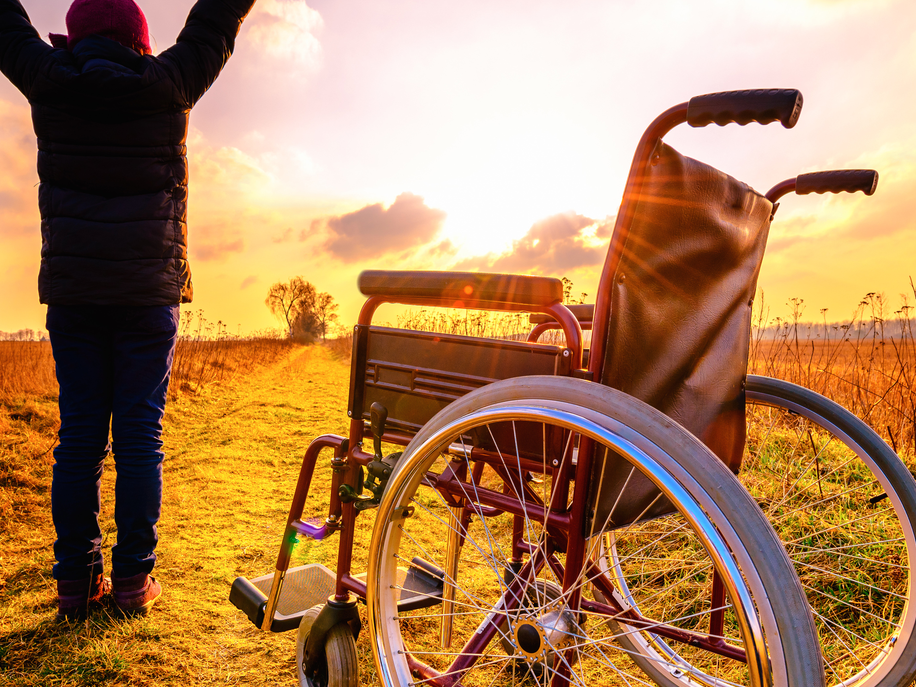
[request] Can I get the width of the black handle grip at (746, 107)? No need to be exact. Spell it out.
[reply] Three centimetres.
[request] For this image, determine the depth of the black handle grip at (746, 107). No need to be exact. Spell it out.
[reply] Sixty-nine centimetres.
